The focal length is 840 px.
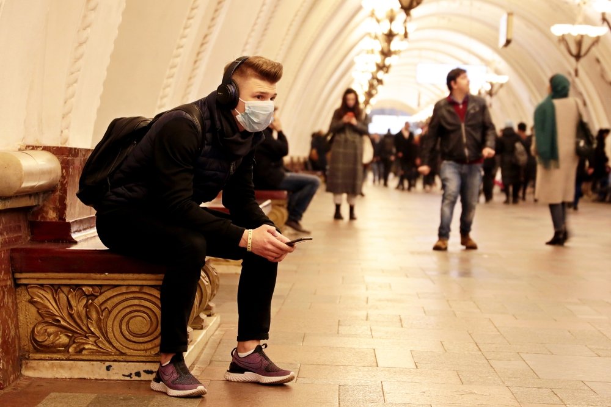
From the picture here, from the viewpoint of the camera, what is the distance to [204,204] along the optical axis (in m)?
6.64

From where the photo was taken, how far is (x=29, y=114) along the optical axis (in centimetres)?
391

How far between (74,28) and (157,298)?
1383mm

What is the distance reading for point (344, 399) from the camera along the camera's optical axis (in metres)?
3.40

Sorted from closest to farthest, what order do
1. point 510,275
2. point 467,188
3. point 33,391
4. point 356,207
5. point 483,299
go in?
point 33,391 → point 483,299 → point 510,275 → point 467,188 → point 356,207

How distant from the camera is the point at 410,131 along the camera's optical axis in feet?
77.9

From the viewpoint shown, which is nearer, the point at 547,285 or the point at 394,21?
the point at 547,285

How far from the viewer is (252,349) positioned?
3680 mm

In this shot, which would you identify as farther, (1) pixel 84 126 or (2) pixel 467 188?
(2) pixel 467 188

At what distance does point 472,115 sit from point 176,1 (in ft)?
12.5

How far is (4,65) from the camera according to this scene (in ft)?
11.2

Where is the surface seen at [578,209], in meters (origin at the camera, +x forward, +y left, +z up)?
(16.78, -5.47, -0.12)

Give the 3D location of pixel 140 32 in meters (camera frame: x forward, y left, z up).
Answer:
(5.94, 1.17, 1.21)

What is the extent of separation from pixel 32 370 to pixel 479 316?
2731 millimetres

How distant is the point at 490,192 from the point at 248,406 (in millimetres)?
15826

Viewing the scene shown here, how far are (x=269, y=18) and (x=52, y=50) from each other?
273 inches

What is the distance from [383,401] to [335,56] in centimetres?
2470

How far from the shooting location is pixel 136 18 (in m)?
5.88

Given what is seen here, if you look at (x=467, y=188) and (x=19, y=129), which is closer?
(x=19, y=129)

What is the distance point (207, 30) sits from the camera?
7.22m

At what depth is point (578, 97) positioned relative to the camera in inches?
1048

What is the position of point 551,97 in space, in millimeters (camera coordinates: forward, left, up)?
(9234, -2707, 1164)

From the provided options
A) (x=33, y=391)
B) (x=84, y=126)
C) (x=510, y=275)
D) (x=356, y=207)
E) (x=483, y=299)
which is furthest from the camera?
(x=356, y=207)
